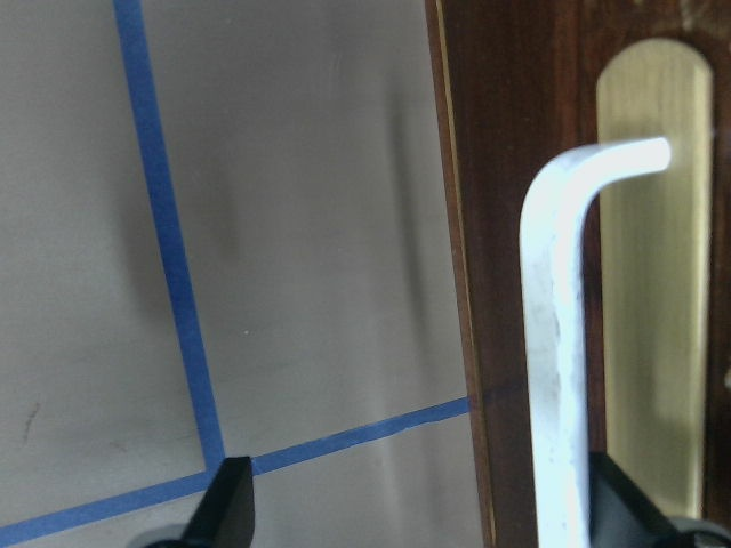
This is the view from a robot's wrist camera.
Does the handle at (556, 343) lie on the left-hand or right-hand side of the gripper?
Right.

